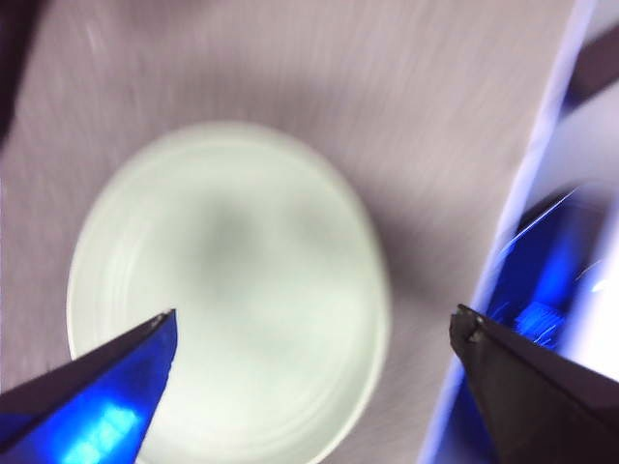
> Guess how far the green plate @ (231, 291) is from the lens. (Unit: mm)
272
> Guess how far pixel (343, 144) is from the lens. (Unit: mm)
256
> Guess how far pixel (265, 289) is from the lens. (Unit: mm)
265
